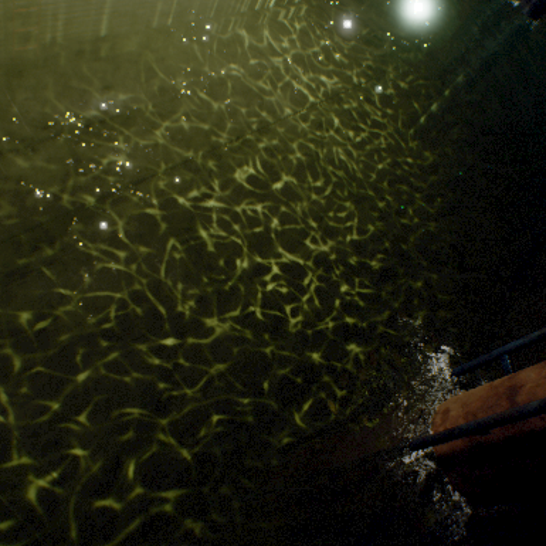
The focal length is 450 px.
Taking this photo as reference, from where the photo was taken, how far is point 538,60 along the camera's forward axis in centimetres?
1503

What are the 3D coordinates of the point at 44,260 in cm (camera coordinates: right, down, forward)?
(-365, -15, 744)

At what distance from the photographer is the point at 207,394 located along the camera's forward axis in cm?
757

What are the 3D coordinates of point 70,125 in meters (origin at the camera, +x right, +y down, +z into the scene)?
(-3.57, -2.51, 8.57)

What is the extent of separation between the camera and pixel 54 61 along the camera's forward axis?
8.61m

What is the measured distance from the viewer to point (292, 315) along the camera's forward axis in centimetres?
926

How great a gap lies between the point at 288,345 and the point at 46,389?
4.25 meters

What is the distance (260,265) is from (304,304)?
1228 millimetres

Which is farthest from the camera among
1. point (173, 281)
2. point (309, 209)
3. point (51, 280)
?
point (309, 209)

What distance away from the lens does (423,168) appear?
1489cm

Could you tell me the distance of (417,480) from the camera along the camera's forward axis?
3957 mm

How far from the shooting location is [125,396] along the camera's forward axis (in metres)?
6.96

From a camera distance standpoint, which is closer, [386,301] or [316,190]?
[386,301]

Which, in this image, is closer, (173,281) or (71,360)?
(71,360)

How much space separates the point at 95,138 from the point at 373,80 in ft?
33.3

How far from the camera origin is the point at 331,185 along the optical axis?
11968mm

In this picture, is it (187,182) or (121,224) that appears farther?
(187,182)

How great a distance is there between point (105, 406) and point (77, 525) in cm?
173

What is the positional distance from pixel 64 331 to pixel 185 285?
2234mm

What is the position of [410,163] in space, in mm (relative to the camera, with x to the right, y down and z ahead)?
(4260, -3236, 14677)

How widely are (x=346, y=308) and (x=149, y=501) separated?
569 centimetres

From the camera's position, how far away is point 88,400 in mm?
6683

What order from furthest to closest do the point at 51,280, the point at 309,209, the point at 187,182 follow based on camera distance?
the point at 309,209
the point at 187,182
the point at 51,280
